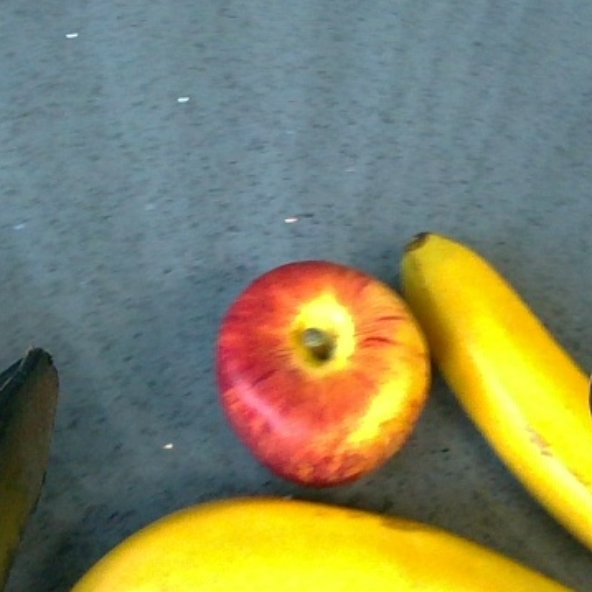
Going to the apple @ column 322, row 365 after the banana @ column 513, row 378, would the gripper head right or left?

left

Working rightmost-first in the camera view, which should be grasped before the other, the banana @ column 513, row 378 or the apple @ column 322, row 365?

the banana

